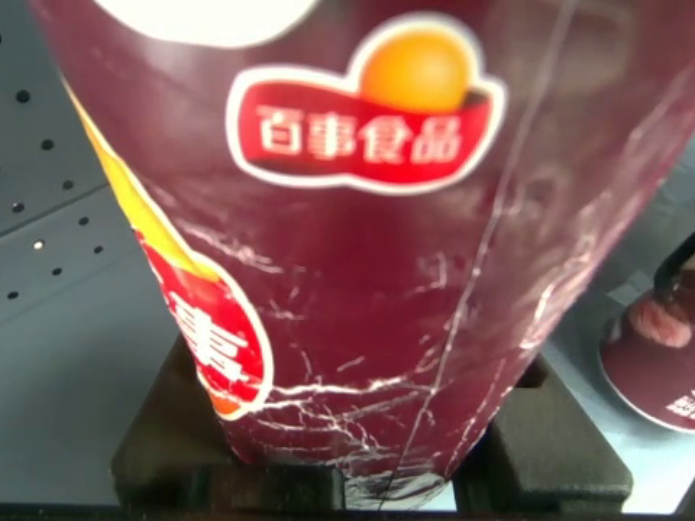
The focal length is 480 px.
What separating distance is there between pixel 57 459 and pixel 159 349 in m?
0.065

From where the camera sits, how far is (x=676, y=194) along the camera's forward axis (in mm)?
375

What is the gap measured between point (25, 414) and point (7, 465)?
22 mm

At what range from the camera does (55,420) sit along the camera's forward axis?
199mm

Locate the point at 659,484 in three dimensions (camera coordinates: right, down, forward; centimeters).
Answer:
(14.9, 10.8, 23.9)

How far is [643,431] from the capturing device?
0.255 metres

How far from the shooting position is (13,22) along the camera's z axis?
154 millimetres

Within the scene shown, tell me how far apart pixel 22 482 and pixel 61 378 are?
4.6cm

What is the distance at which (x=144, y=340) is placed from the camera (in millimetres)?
230

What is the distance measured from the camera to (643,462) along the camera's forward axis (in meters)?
0.244

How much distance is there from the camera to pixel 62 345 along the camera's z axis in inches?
8.64

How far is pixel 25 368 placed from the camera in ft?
0.686

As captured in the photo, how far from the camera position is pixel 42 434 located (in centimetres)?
19.4

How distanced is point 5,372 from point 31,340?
1.8 cm

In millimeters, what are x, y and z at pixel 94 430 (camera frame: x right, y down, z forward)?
(-112, 76, 199)

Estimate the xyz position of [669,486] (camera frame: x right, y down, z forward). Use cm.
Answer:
(15.4, 10.9, 23.9)
